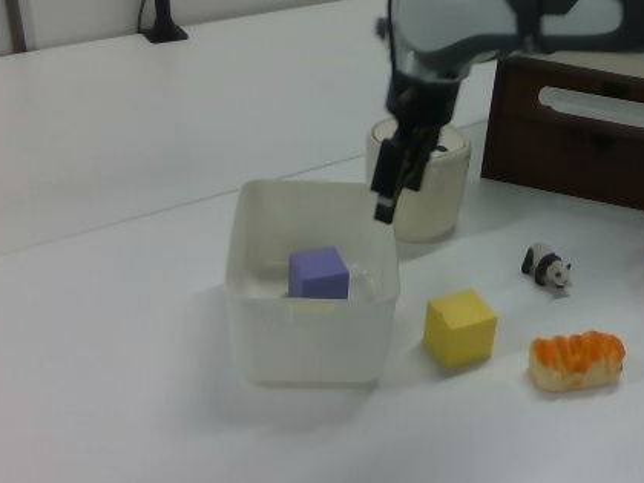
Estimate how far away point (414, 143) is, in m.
0.983
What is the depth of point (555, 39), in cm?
72.5
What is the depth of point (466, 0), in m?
0.759
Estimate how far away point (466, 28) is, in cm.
76.6
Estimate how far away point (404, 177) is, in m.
0.987
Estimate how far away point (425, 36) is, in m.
0.788
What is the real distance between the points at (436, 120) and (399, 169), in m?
0.065
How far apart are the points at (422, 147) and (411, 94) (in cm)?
6.6
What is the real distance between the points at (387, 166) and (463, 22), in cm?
23.2
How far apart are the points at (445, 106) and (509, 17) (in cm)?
23.1
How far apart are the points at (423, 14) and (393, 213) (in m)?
0.282
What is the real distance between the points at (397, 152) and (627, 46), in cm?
31.5
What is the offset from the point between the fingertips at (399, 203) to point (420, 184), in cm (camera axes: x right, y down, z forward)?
2.4, -2.2, 3.1
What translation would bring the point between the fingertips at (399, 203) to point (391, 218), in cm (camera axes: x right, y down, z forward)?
-0.7, 1.7, -4.6
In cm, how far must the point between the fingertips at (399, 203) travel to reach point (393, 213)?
5.1
